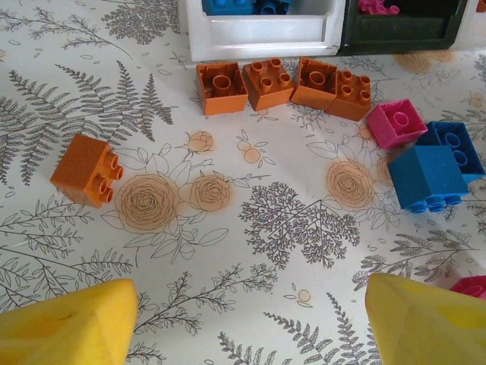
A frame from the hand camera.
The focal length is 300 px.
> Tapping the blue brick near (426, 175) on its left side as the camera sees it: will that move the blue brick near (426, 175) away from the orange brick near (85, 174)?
yes
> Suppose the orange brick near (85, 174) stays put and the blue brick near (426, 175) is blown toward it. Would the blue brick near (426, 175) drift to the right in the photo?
no
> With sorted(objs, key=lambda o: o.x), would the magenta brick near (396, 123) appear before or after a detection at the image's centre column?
after
